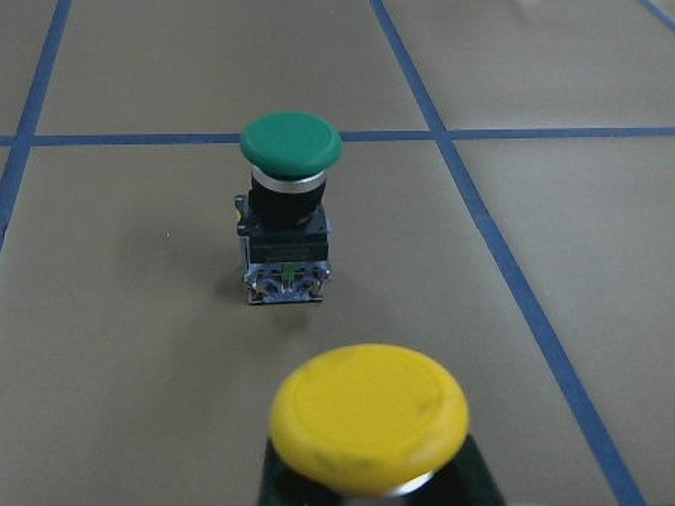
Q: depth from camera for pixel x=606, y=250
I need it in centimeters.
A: 34.8 centimeters.
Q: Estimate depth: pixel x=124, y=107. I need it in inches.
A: 16.2 inches.
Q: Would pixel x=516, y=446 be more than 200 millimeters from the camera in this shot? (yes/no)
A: Yes.
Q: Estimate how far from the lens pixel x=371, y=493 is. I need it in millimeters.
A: 133 millimeters.
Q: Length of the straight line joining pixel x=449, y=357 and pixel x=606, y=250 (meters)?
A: 0.114 meters.
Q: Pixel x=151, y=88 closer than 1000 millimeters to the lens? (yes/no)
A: Yes.
